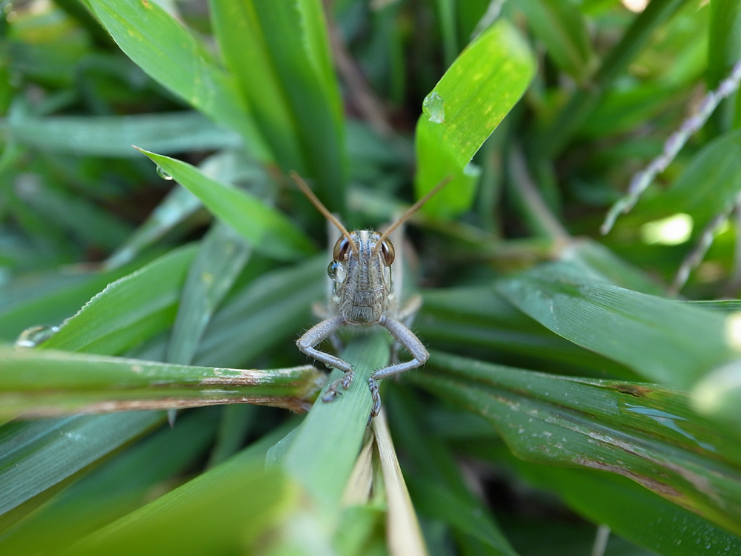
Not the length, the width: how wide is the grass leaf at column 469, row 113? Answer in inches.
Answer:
about 0.3 in
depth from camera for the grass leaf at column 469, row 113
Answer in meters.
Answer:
about 0.058 m
